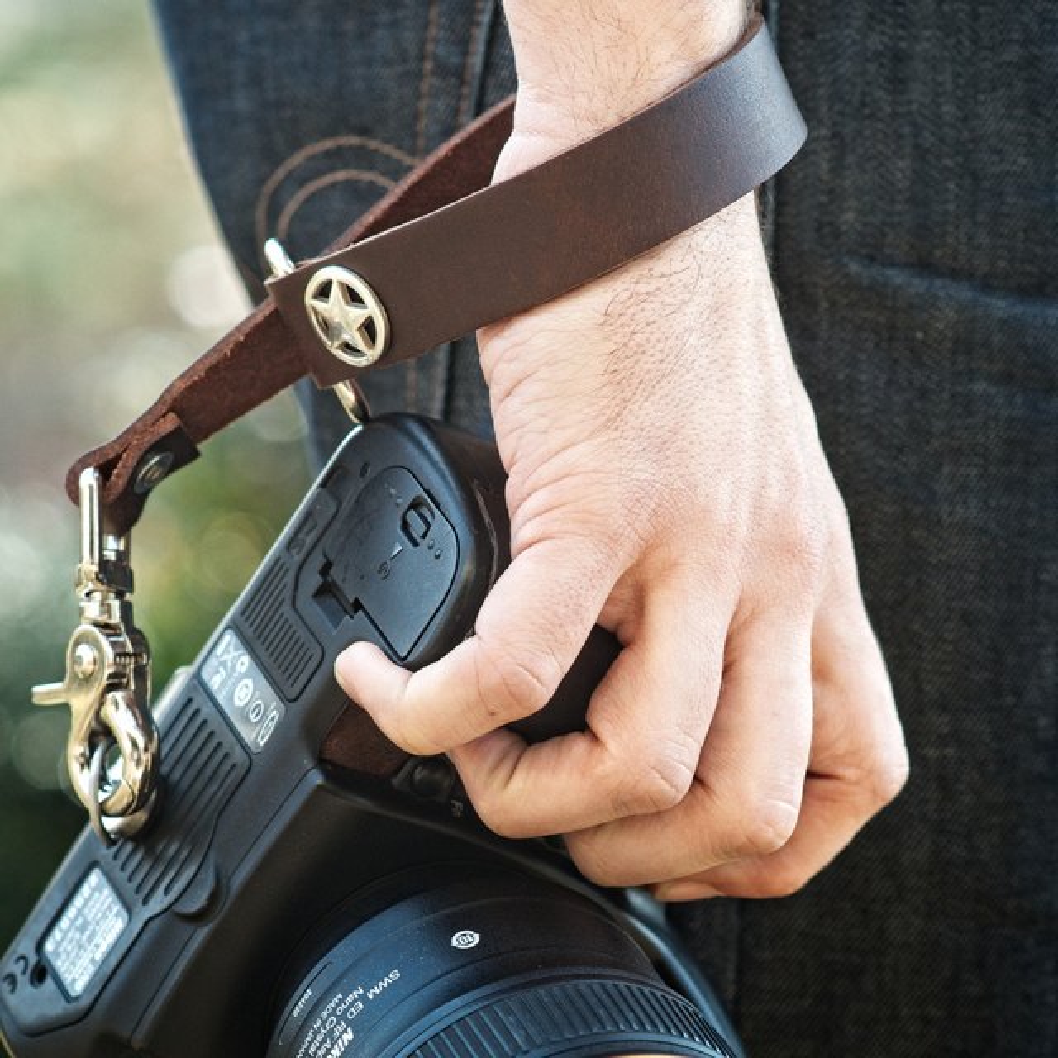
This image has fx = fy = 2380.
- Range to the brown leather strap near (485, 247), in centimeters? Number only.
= 48.5
